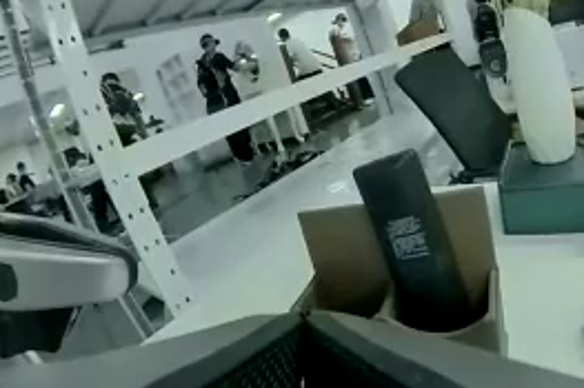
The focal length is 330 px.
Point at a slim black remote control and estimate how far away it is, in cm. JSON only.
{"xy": [414, 240], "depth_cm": 22.9}
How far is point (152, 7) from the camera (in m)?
1.024
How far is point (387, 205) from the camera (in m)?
0.233
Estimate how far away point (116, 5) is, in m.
0.880
